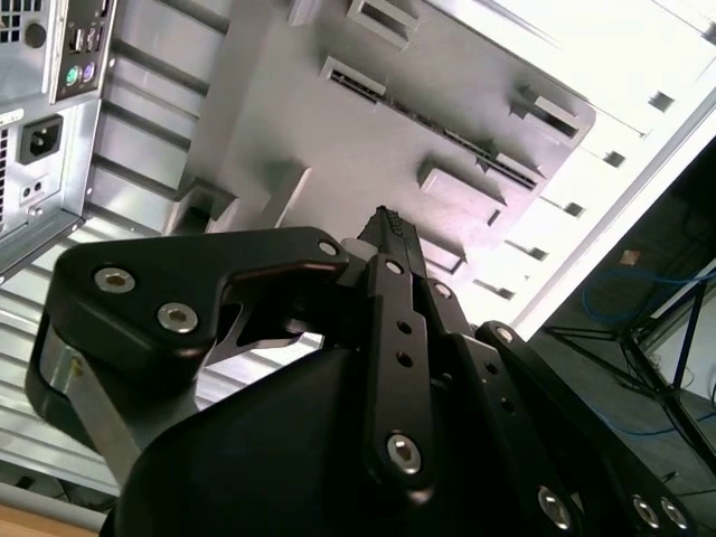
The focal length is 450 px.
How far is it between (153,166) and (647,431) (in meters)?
1.909

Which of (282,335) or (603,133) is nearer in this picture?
(282,335)

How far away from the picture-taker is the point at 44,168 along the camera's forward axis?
273mm

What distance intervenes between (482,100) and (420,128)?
0.040 meters

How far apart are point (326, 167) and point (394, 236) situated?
15.2 centimetres

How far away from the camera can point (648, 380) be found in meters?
1.107

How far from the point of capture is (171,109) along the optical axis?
283 mm

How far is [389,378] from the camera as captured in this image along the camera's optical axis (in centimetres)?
7.9

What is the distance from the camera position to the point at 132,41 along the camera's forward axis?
26.4 centimetres

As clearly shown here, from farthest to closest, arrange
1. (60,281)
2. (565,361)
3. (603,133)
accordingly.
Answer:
1. (565,361)
2. (603,133)
3. (60,281)

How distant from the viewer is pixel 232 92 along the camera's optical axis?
0.884ft

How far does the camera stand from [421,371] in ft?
0.280

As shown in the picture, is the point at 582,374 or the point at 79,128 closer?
the point at 79,128

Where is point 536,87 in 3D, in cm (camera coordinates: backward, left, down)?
(-25.6, -10.5, -10.3)

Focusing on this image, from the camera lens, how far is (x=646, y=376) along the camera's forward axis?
111.8 cm

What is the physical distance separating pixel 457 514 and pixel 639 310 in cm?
142.9

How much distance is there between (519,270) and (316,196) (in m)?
0.159

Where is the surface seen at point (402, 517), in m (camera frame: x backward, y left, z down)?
(-0.063, -0.007, 0.036)

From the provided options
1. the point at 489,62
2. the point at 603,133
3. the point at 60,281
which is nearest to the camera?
the point at 60,281

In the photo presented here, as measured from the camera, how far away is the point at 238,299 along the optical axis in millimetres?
97

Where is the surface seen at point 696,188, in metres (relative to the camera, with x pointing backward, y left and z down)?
(-1.065, -0.826, -0.185)

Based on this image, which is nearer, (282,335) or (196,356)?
(196,356)
